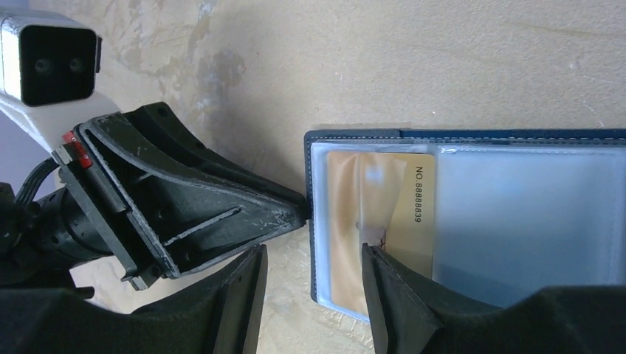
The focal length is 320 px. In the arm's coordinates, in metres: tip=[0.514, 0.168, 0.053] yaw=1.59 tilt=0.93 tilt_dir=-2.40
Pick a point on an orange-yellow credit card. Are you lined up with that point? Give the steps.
Orange-yellow credit card: at (384, 214)
Spot straight below the gripper: (354, 243)
Error right in the picture: about 0.017 m
Error up in the picture: about 0.018 m
Picture right, in the arm's axes = (cos(yaw), sin(yaw)) = (cos(1.59), sin(1.59)) = (-0.019, 1.000)
Picture up, in the arm's axes = (-sin(yaw), cos(yaw)) = (-1.000, -0.019)
Move = error right * picture right + error up * picture up = 0.017 * (-0.019, 1.000) + 0.018 * (-1.000, -0.019) = (-0.018, 0.017) m
New position = tip + move = (0.514, 0.168) + (-0.018, 0.017) = (0.496, 0.185) m
Distance to move = sqrt((-0.018)^2 + 0.017^2) = 0.025 m
Lined up (within 0.02 m)? 0.025 >= 0.02, so no
